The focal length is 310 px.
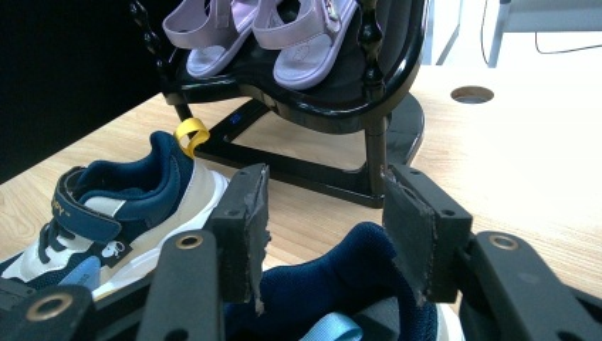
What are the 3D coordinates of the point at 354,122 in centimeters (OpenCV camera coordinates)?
(4.0, -3.4, 22.6)

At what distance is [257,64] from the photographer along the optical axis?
302mm

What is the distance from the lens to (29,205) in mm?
397

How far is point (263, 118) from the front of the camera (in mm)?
452

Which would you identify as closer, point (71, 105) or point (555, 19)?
point (71, 105)

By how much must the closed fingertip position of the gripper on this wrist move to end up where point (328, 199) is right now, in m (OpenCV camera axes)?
(0.019, 0.023, 0.189)

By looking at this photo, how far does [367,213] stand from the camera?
27.9cm

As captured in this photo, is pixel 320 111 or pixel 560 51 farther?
pixel 560 51

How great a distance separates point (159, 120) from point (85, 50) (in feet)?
1.804

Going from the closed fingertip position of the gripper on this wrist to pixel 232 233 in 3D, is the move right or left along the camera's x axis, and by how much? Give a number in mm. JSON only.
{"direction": "left", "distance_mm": 25}

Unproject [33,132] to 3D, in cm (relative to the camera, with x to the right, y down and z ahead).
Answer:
(-69.4, -9.6, 79.7)

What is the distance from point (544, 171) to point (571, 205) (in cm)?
4.2

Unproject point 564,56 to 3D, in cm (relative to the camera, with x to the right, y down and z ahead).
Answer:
(142.1, -61.0, 164.7)

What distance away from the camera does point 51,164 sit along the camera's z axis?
477 mm

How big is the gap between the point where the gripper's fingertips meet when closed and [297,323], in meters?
0.091

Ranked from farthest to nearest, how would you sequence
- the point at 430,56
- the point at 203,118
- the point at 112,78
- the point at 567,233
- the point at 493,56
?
the point at 430,56 → the point at 493,56 → the point at 112,78 → the point at 203,118 → the point at 567,233

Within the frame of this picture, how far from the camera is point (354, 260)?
0.146 metres

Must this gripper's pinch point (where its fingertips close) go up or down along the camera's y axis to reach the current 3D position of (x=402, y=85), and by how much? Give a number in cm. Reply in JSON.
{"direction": "up", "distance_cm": 6.7}

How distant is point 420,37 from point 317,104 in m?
0.094

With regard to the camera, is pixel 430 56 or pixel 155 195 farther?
pixel 430 56

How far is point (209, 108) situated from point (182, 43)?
0.232 m

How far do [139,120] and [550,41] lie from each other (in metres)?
2.184

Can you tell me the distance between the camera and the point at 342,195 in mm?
295

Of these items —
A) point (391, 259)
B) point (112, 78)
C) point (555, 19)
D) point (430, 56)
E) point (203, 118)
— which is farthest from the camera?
point (430, 56)

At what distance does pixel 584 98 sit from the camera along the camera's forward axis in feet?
1.131

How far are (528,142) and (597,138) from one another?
57mm

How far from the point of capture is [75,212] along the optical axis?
21.7 centimetres
